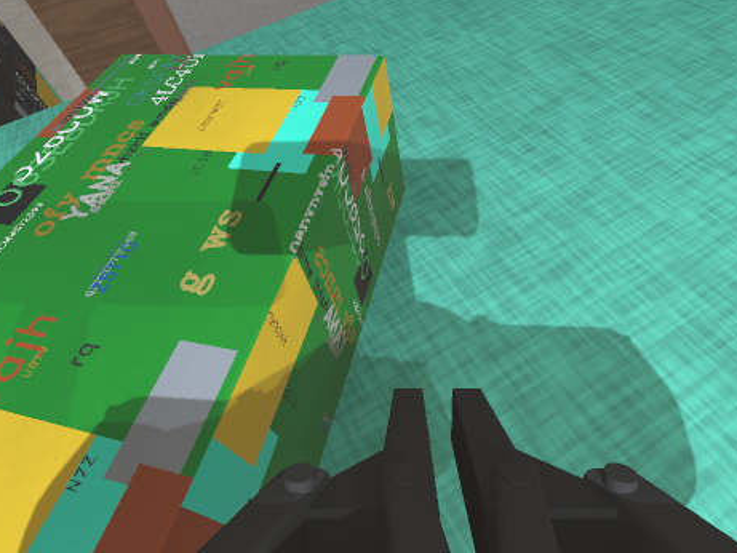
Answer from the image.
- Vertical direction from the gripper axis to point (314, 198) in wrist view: up
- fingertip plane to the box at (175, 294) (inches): 1.1
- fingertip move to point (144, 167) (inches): left by 3.7 / up by 2.0 / forward by 2.8
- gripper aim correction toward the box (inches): left by 2.6 / up by 0.7
